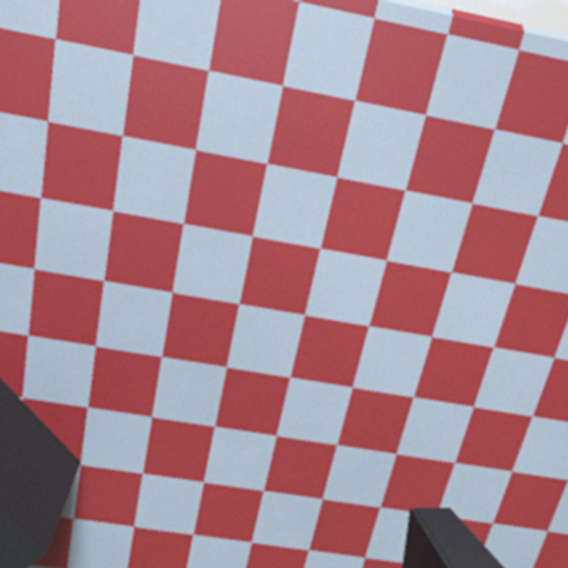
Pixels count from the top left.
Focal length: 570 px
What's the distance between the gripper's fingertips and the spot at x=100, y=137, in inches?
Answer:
It's 3.7 in.
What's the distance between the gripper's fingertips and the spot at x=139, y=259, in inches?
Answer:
It's 2.9 in.
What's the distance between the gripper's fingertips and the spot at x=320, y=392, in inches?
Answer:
It's 3.0 in.
